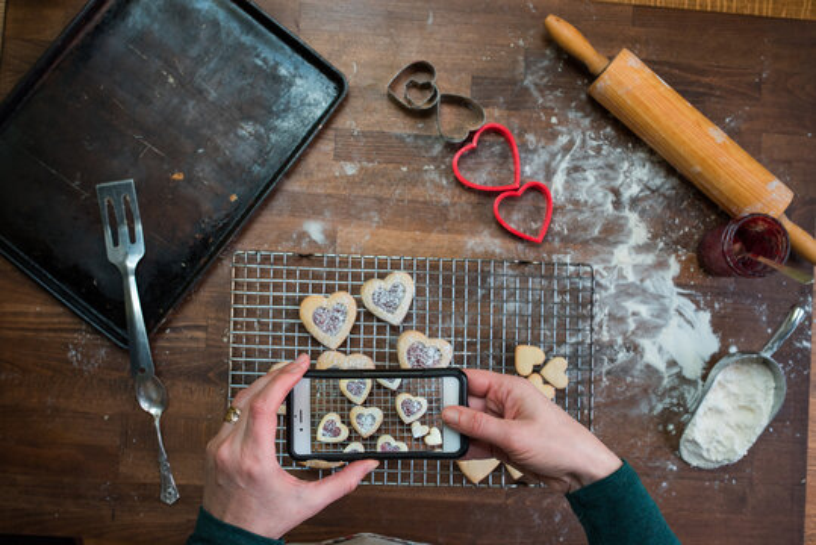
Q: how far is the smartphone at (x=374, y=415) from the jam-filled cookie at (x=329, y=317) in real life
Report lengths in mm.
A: roughly 103 mm
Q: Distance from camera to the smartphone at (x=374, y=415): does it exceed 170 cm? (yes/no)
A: no
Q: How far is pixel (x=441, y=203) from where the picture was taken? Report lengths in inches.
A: roughly 31.5 in
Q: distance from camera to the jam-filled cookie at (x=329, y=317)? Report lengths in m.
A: roughly 0.764 m
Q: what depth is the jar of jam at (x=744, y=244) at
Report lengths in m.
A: roughly 0.799 m
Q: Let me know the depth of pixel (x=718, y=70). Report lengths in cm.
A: roughly 81.9 cm
